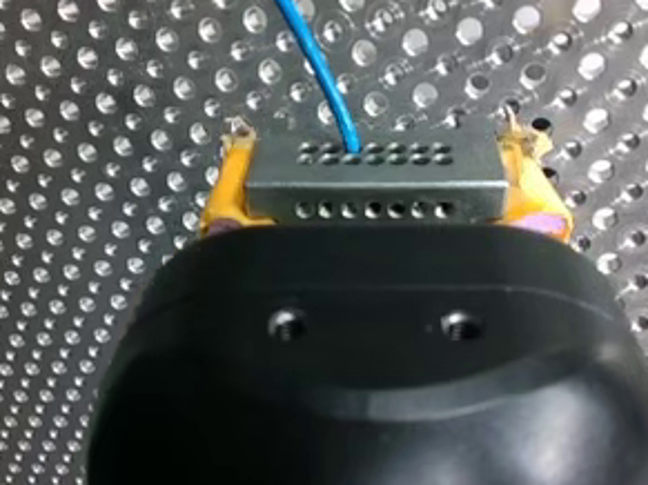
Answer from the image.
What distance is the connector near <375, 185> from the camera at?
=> Measured from the camera, the connector near <375, 185> is 4.7 inches away.
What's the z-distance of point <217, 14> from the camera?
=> The photo places point <217, 14> at a depth of 10.4 inches.
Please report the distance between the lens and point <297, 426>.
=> The camera sees point <297, 426> at a depth of 2.7 inches.
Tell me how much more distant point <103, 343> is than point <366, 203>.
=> Along the depth axis, point <103, 343> lies beyond point <366, 203> by 9.9 inches.
